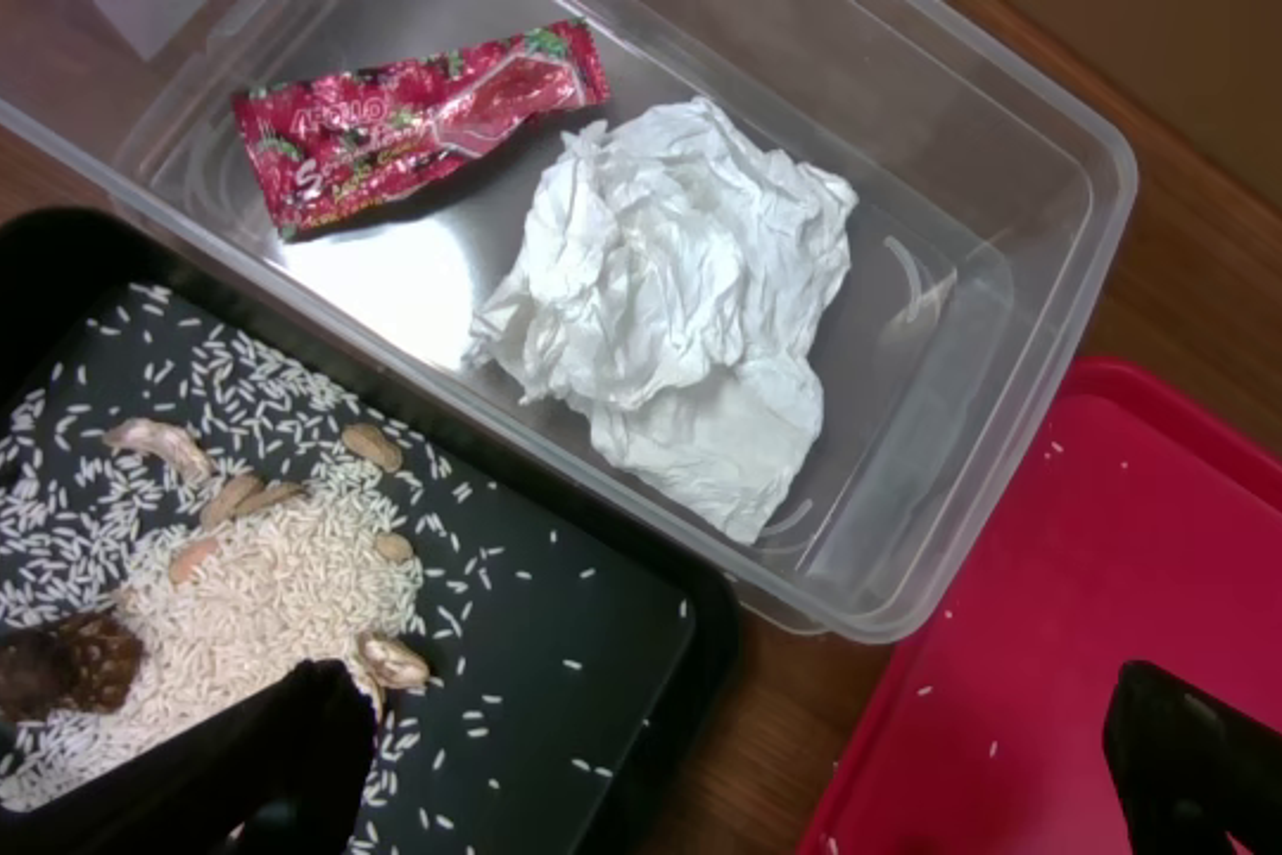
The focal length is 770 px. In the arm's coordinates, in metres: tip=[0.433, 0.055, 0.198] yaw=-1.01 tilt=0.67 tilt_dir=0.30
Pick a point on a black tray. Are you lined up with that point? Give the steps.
Black tray: at (620, 711)
Where the gripper would land if lowered vertically: (629, 616)
Gap right in the picture ≈ -0.002 m
Gap up in the picture ≈ -0.035 m
Picture right, in the arm's axes = (cos(yaw), sin(yaw)) = (cos(-1.01), sin(-1.01)) = (0.532, -0.847)
Picture up, in the arm's axes = (-sin(yaw), cos(yaw)) = (0.847, 0.532)
Move = gap right * picture right + gap up * picture up = -0.002 * (0.532, -0.847) + (-0.035) * (0.847, 0.532) = (-0.031, -0.017) m
Goal = tip + move = (0.433, 0.055) + (-0.031, -0.017) = (0.402, 0.038) m
Distance to move = sqrt((-0.031)^2 + (-0.017)^2) = 0.035 m
Lined up (within 0.02 m)? 0.035 >= 0.02, so no
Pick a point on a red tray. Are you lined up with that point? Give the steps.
Red tray: at (1162, 554)
Where the gripper would land if lowered vertically: (629, 616)
Gap right in the picture ≈ 0.233 m
Gap up in the picture ≈ 0.026 m
Picture right, in the arm's axes = (cos(yaw), sin(yaw)) = (cos(-1.01), sin(-1.01)) = (0.532, -0.847)
Picture up, in the arm's axes = (-sin(yaw), cos(yaw)) = (0.847, 0.532)
Move = gap right * picture right + gap up * picture up = 0.233 * (0.532, -0.847) + 0.026 * (0.847, 0.532) = (0.146, -0.184) m
Goal = tip + move = (0.433, 0.055) + (0.146, -0.184) = (0.579, -0.129) m
Distance to move = sqrt(0.146^2 + (-0.184)^2) = 0.235 m
Lined up (within 0.02 m)? 0.235 >= 0.02, so no
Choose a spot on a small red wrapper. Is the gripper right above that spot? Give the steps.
Small red wrapper: at (354, 134)
Where the gripper would land if lowered vertically: (629, 616)
Gap right in the picture ≈ -0.109 m
Gap up in the picture ≈ 0.177 m
Picture right, in the arm's axes = (cos(yaw), sin(yaw)) = (cos(-1.01), sin(-1.01)) = (0.532, -0.847)
Picture up, in the arm's axes = (-sin(yaw), cos(yaw)) = (0.847, 0.532)
Move = gap right * picture right + gap up * picture up = -0.109 * (0.532, -0.847) + 0.177 * (0.847, 0.532) = (0.092, 0.186) m
Goal = tip + move = (0.433, 0.055) + (0.092, 0.186) = (0.525, 0.241) m
Distance to move = sqrt(0.092^2 + 0.186^2) = 0.208 m
Lined up (within 0.02 m)? 0.208 >= 0.02, so no
